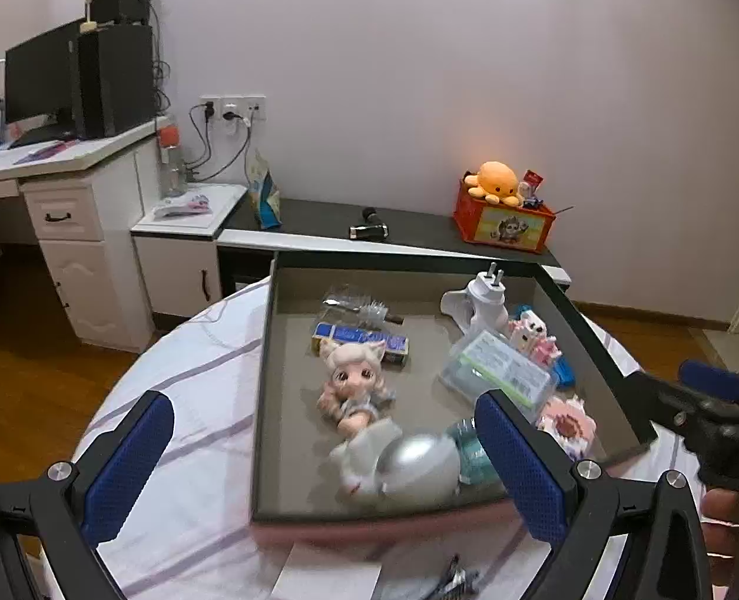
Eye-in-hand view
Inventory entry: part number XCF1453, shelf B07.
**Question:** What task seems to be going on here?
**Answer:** A gripper seems to be picking up or sorting small items in an open box.

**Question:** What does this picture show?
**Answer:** Black and blue gripper jaws reach toward an open box of small toys and household items on a round table, with a desk and a low cabinet against the wall behind.

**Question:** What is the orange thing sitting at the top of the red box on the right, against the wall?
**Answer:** An octopus-shaped plush toy

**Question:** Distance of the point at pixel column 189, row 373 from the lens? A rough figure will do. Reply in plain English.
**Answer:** The image puts the point at pixel column 189, row 373 at a depth of 10 inches.

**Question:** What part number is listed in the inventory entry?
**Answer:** The part number listed is XCF1453.

